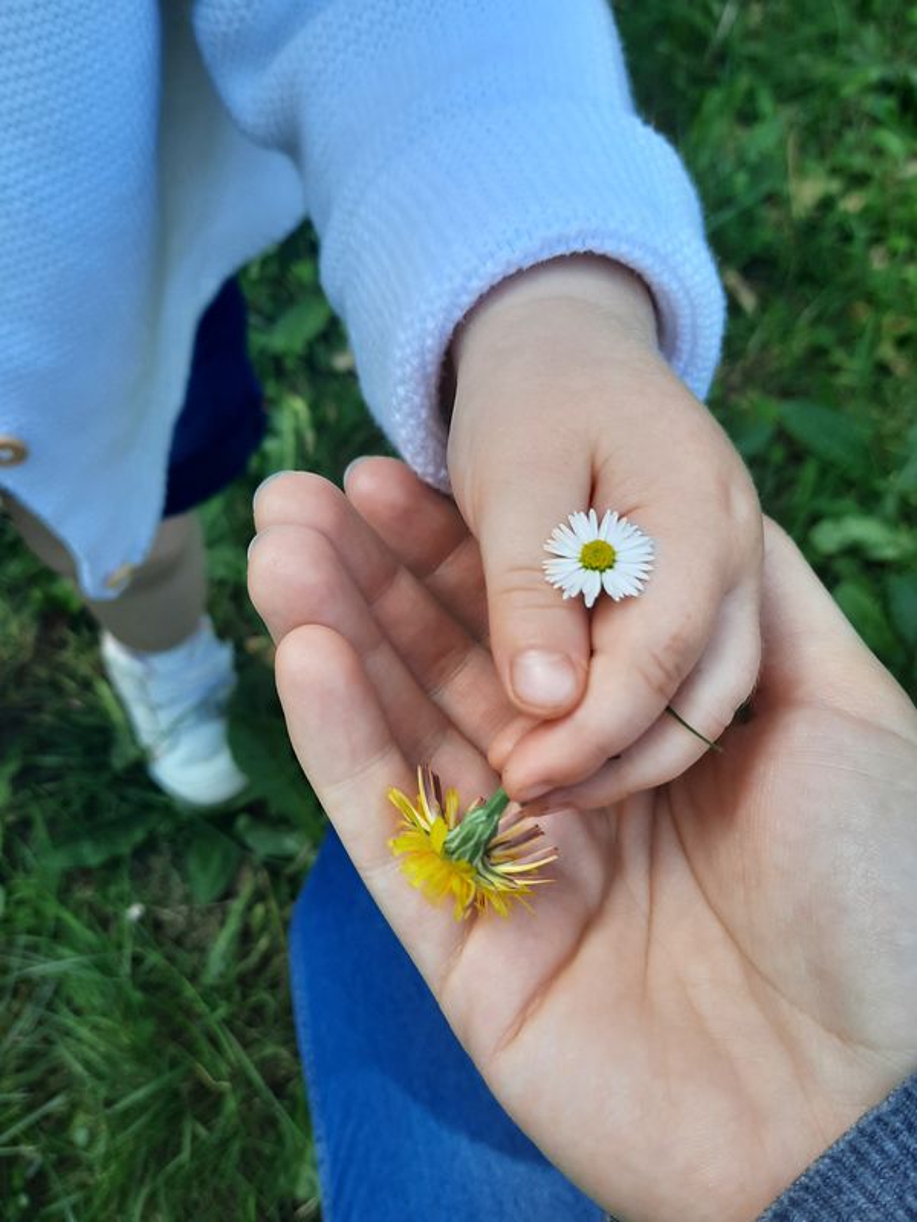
| distance from camera to the white sneaker | 100 cm |
| the white sneaker real width | 6 cm |
